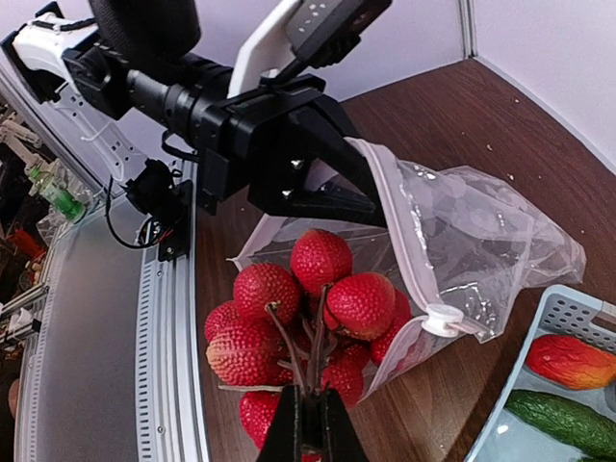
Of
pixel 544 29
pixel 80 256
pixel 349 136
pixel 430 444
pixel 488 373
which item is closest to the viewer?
pixel 349 136

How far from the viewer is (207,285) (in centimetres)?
49.5

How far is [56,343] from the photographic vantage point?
535 millimetres

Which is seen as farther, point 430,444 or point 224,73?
point 430,444

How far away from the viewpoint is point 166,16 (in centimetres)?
13.5

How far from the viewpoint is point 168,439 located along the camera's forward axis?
0.356 m

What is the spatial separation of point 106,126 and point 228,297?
1.061ft

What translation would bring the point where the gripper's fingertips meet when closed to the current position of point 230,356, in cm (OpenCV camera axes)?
(-3.6, -0.1, 3.6)

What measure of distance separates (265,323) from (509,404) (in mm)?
278

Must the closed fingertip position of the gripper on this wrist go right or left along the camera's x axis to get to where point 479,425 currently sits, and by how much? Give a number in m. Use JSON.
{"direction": "right", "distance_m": 0.174}

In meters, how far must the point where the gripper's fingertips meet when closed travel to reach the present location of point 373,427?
0.276

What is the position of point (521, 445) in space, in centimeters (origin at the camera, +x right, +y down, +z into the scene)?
(21.5, 22.3, 23.7)

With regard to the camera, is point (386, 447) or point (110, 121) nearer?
point (386, 447)

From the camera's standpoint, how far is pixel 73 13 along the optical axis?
41.9 centimetres

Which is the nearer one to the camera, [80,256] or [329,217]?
[329,217]

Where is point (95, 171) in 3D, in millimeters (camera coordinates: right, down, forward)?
(-553, -146, 697)

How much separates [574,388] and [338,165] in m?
0.327

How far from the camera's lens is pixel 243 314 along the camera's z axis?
14.3cm

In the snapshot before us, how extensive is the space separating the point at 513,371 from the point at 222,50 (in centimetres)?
69.5

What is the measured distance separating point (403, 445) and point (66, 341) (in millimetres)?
665

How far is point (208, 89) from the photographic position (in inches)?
6.78

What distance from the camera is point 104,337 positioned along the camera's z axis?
19.69 inches

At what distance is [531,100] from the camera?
506mm

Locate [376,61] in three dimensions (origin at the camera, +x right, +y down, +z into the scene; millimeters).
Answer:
(146, -384, 671)

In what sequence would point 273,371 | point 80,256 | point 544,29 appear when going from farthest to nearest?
point 80,256
point 544,29
point 273,371

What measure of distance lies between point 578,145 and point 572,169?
2.68 inches

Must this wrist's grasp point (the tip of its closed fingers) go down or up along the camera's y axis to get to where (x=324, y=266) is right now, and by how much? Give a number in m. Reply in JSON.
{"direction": "up", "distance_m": 0.037}
